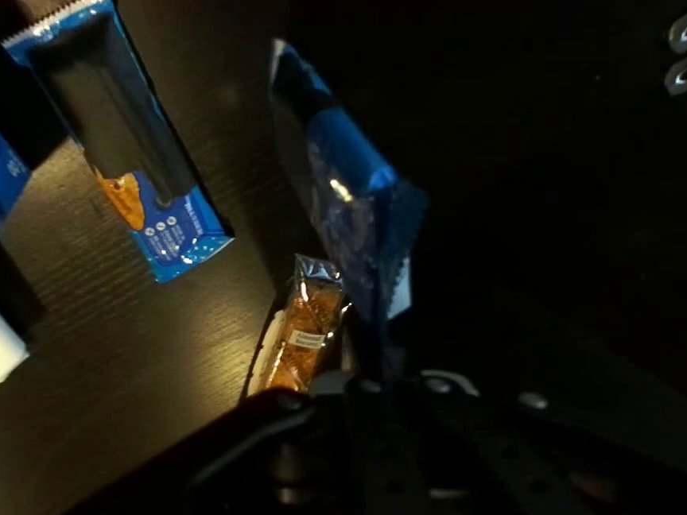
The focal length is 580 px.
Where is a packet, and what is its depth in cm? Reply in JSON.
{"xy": [299, 336], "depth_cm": 35.1}
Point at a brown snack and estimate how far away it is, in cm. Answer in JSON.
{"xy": [118, 187], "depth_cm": 28.7}
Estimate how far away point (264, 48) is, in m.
0.274
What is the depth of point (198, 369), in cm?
37.9
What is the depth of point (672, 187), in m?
0.355
